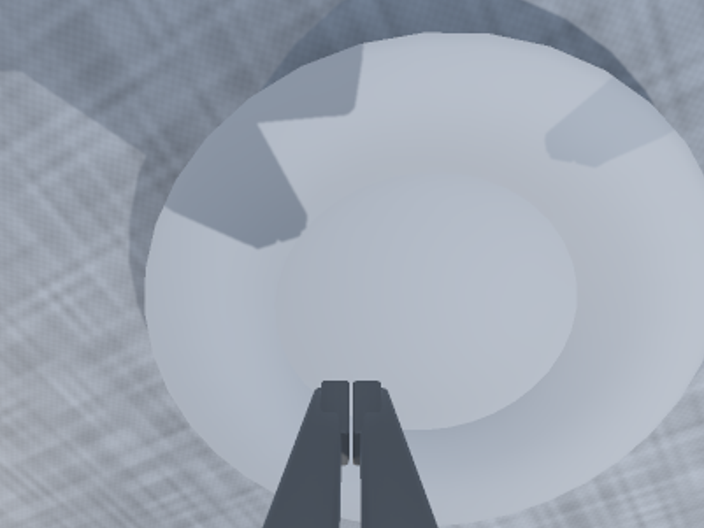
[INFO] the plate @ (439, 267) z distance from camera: 175 mm
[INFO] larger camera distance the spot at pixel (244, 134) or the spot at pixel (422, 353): the spot at pixel (422, 353)
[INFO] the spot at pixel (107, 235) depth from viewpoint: 177 mm
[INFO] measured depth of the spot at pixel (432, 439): 205 mm
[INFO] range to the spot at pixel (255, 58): 153 mm
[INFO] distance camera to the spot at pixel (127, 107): 159 mm
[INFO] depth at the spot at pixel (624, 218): 160 mm
